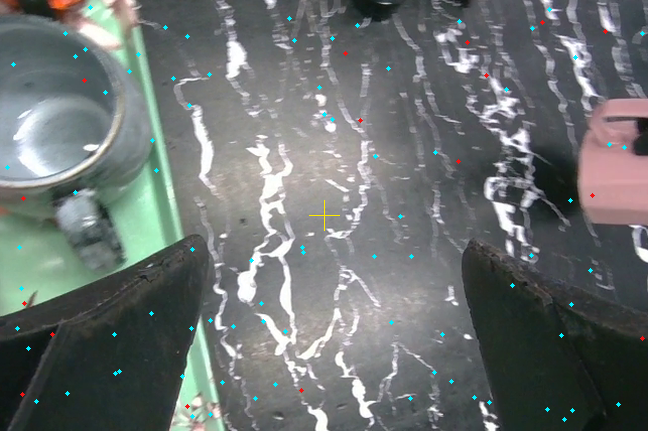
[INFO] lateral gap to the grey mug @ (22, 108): Left by 187 mm
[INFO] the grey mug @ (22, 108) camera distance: 257 mm
